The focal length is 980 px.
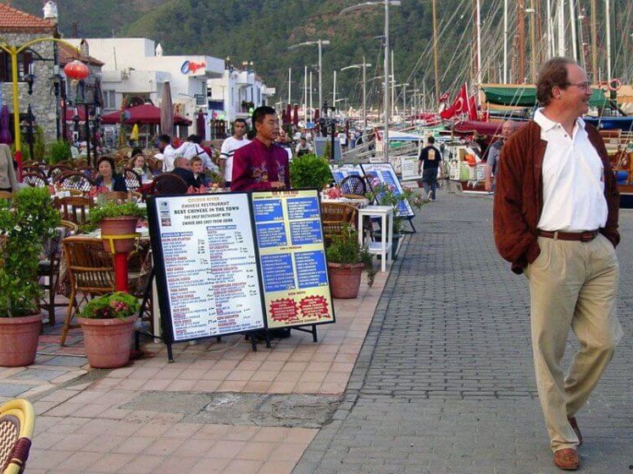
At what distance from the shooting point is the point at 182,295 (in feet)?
24.2

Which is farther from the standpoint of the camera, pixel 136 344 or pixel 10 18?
pixel 10 18

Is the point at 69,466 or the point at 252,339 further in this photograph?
the point at 252,339

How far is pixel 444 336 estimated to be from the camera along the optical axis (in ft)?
27.5

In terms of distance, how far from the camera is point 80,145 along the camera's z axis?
44.3 m

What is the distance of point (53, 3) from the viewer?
147 feet

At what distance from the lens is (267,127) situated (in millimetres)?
8142

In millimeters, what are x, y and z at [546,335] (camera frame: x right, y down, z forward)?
(1167, 502, 4956)

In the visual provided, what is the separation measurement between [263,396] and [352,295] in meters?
3.89

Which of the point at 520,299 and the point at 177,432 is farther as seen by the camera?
the point at 520,299

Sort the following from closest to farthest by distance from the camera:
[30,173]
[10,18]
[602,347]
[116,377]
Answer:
[602,347] < [116,377] < [30,173] < [10,18]

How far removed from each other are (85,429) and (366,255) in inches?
204

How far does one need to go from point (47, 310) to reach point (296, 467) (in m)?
4.60

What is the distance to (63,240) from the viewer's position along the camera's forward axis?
7786mm

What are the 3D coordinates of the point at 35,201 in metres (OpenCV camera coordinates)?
(-2.08, -0.27, 7.22)

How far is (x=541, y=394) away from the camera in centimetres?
498

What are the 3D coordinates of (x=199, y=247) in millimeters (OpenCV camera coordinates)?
(-891, 81, 7441)

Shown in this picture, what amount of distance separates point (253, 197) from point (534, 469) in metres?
3.62

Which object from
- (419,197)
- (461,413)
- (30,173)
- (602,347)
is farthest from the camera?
(30,173)

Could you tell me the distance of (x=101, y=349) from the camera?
7.20 meters

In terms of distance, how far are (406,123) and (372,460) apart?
206 ft

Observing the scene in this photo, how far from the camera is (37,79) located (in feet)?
146

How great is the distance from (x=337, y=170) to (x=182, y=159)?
12.5 ft
